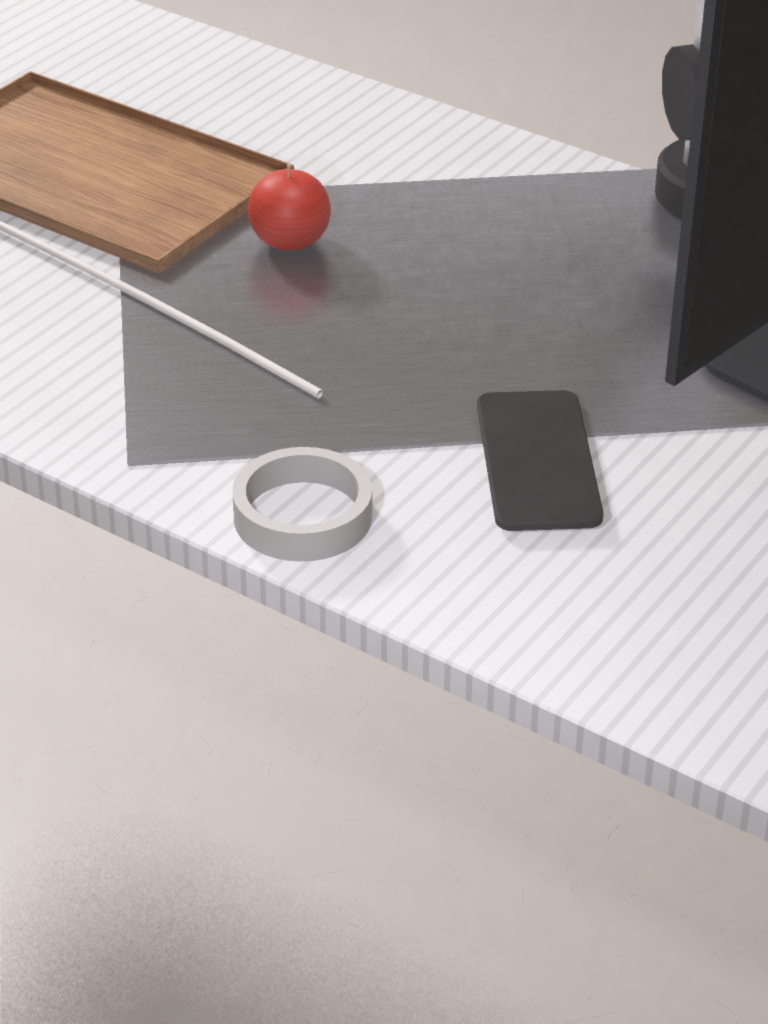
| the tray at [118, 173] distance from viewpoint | 1.85 m. |
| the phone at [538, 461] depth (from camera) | 1.54 m. |
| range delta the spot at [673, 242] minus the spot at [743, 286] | 0.32 m. |
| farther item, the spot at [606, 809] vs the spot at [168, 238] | The spot at [606, 809]. |
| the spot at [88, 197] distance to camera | 1.82 m. |
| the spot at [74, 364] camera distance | 1.65 m. |
